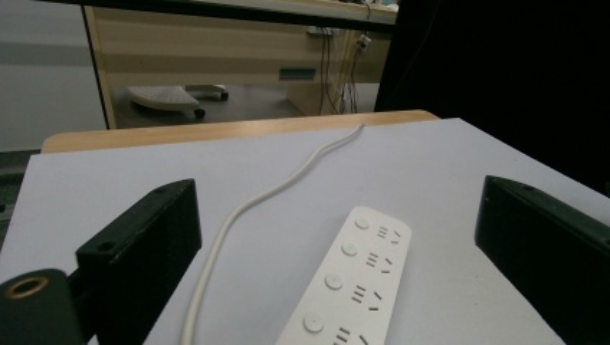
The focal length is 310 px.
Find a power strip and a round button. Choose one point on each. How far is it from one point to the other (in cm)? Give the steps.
Power strip: pixel (341, 315), depth ≈ 23.3 cm
Round button: pixel (312, 319), depth ≈ 22.4 cm
Difference in the image plane ≈ 2.2 cm
Depth difference = 23.3 − 22.4 = 0.9 cm
Distance = √(difference in the image plane² + depth difference²) = √(2.2² + 0.9²) = 2.4 cm
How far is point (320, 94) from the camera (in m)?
1.781
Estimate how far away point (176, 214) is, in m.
0.083
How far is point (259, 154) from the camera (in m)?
0.462
